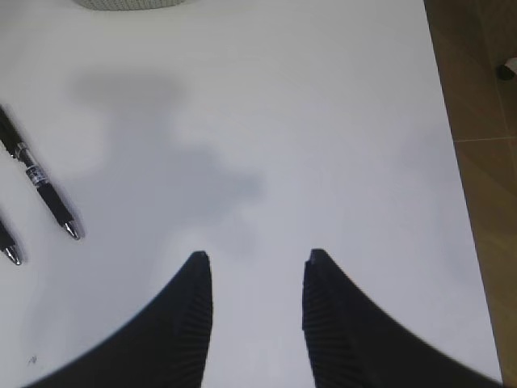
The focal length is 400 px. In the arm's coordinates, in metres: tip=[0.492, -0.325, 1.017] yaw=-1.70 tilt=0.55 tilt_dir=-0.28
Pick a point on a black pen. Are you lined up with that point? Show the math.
Black pen: pixel (10, 137)
Where the gripper would land: (227, 238)
Error right in the picture ≈ -0.185 m
Error up in the picture ≈ 0.087 m
Picture right, in the arm's axes = (cos(yaw), sin(yaw)) = (cos(-1.70), sin(-1.70)) = (-0.129, -0.992)
Picture up, in the arm's axes = (-sin(yaw), cos(yaw)) = (0.992, -0.129)
Move = error right * picture right + error up * picture up = -0.185 * (-0.129, -0.992) + 0.087 * (0.992, -0.129) = (0.110, 0.172) m
Goal = tip + move = (0.492, -0.325) + (0.110, 0.172) = (0.602, -0.153) m
Length of the move = sqrt(0.110^2 + 0.172^2) = 0.204 m
Lined up (within 0.02 m)? 0.204 >= 0.02, so no
